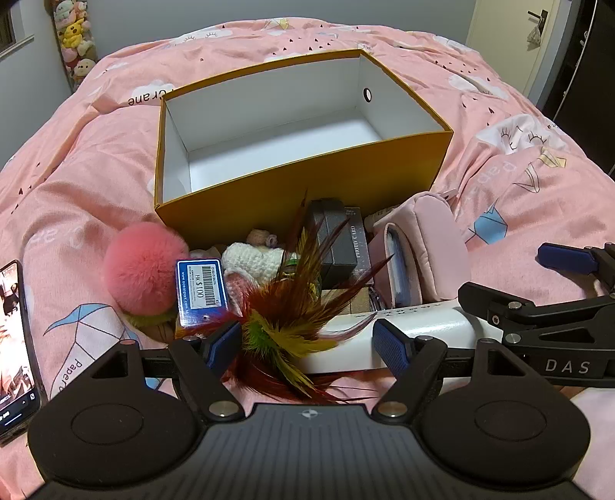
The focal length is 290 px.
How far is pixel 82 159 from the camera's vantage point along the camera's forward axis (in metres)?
0.243

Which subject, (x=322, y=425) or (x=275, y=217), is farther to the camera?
(x=275, y=217)

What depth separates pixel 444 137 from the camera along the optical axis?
0.744 feet

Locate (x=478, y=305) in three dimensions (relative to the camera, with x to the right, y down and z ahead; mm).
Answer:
(101, 29, 150)

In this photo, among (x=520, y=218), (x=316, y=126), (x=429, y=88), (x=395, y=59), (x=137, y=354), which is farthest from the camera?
(x=395, y=59)

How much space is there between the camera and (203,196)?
0.685ft

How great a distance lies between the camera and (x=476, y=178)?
265 mm

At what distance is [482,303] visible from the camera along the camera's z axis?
0.147 metres

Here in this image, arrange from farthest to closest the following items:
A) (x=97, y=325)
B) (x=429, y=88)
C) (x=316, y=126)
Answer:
(x=429, y=88)
(x=316, y=126)
(x=97, y=325)

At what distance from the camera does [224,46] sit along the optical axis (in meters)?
0.563

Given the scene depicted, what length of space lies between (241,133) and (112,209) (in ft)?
0.665

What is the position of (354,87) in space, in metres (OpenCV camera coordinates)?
(0.064, -0.244, 0.361)

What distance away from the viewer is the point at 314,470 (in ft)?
0.137

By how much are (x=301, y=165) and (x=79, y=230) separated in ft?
0.662

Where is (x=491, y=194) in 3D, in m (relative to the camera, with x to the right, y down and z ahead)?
(0.181, -0.062, 0.242)

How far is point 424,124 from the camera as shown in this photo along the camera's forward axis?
260mm

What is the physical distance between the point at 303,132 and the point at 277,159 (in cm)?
6.5

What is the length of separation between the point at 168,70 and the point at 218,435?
695 mm

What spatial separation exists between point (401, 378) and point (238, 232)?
0.213m

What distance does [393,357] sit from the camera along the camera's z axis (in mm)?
108

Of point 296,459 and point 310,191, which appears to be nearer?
point 296,459

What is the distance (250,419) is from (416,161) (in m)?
0.257
